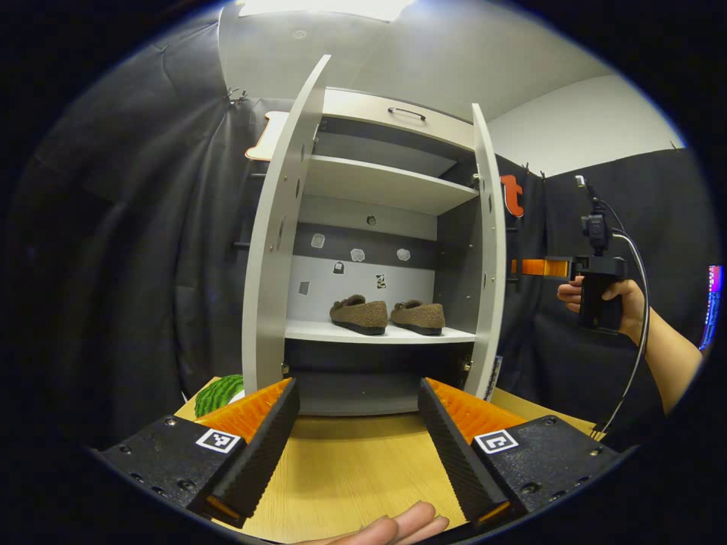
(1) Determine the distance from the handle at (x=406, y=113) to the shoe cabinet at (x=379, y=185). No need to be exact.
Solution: 268 millimetres
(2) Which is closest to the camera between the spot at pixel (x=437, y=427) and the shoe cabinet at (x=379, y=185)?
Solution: the spot at pixel (x=437, y=427)
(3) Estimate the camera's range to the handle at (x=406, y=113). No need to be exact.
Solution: 547 millimetres
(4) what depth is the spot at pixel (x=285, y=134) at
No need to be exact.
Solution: 223 millimetres
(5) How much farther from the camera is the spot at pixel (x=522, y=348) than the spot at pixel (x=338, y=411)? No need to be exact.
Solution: 390 millimetres
